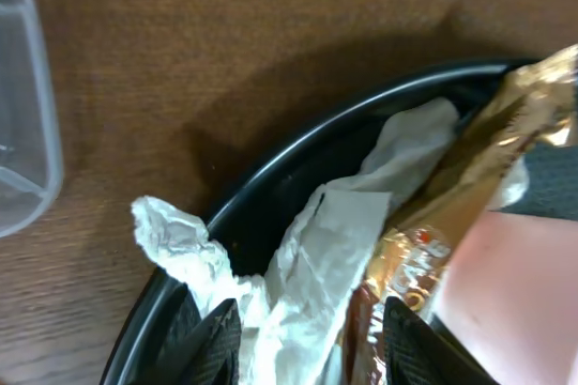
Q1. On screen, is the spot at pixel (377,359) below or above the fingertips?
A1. below

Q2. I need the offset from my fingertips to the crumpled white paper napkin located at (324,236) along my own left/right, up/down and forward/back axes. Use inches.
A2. right by 0.2 in, up by 0.1 in, forward by 1.4 in

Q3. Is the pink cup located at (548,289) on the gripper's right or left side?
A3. right

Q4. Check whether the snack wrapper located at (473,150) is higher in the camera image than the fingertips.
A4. yes

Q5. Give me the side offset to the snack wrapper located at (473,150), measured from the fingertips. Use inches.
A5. right by 2.5 in

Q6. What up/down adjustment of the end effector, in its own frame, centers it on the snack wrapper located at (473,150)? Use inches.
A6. up by 1.1 in

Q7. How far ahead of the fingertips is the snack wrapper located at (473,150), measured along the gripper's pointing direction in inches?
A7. 2.3 in

